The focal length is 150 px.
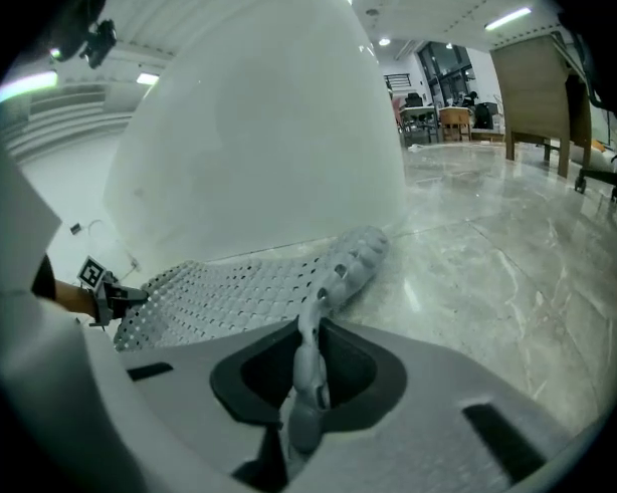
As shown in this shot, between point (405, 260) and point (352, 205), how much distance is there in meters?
0.157

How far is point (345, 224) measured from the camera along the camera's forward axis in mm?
336

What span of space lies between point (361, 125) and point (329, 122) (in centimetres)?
6.2

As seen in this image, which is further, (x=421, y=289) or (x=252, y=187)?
(x=252, y=187)

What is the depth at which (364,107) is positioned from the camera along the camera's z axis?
0.215 meters

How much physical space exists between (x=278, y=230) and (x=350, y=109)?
1.007ft

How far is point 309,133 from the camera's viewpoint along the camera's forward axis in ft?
0.844

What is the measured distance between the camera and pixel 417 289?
17.9 centimetres

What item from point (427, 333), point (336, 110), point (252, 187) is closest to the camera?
point (427, 333)

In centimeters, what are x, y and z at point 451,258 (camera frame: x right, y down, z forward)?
(22.8, 2.0, 18.7)

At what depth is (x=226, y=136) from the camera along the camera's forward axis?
28.6 centimetres

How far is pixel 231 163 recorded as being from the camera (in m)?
0.317

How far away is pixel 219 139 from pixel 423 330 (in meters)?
0.523

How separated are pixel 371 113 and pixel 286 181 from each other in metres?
0.221

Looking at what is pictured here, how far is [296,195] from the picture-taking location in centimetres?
32.6

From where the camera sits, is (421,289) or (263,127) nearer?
(421,289)

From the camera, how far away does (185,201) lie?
37.9 cm

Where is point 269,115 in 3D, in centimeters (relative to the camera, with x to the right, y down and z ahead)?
(-8.2, -27.2, 25.2)

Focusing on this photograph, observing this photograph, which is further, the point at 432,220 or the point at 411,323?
the point at 432,220

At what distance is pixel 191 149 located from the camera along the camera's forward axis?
0.301m

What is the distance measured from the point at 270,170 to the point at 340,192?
0.160m

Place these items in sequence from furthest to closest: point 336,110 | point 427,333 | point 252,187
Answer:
point 252,187 → point 336,110 → point 427,333

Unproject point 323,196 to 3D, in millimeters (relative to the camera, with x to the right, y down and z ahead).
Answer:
(31, -108, 315)
